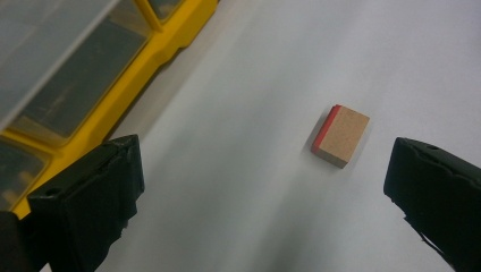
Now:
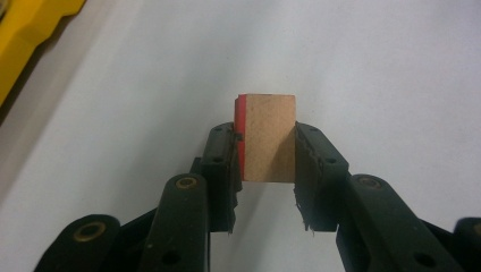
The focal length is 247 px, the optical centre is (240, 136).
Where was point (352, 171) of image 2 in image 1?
hidden
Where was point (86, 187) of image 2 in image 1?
[181, 171]
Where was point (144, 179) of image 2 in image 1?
[228, 168]
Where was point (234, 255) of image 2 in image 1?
[303, 239]
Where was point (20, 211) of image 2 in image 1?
hidden
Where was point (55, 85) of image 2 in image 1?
[165, 94]
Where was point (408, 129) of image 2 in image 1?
[466, 142]
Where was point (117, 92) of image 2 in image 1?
[211, 101]
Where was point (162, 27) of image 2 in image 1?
[250, 57]
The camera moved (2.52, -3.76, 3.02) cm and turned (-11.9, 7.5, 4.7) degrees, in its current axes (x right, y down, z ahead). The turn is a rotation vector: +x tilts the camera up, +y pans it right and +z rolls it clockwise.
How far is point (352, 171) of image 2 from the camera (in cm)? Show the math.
Same point in image 1: hidden, so can't triangulate
Estimated depth ≈ 13.9 cm
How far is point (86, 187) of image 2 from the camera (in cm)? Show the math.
Same point in image 1: (181, 171)
Lens distortion: small
With the camera's turn undone = (181, 171) rotated by (11.9, -7.5, -4.7) degrees = (147, 126)
Shift in x = 147 - 86 = 61 px
Pixels from centre = 147 - 240 = -93 px
Depth = (focal length · move right - pixels from centre · move ahead) / shift = (247 · 2.52 - (-93) · 3.02) / 61 = (622.44 - (-280.86)) / 61 = 903.3 / 61 = 14.8 cm
